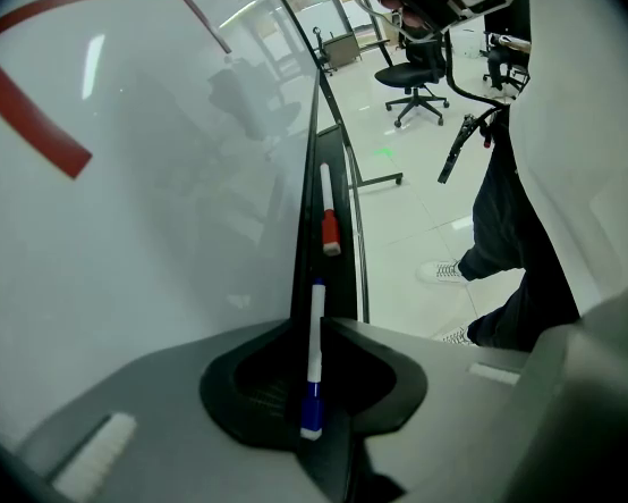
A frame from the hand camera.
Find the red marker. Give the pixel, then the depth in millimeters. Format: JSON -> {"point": [330, 229], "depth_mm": 146}
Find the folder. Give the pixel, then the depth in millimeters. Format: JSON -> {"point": null, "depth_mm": null}
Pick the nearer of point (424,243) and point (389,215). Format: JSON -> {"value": "point (424,243)"}
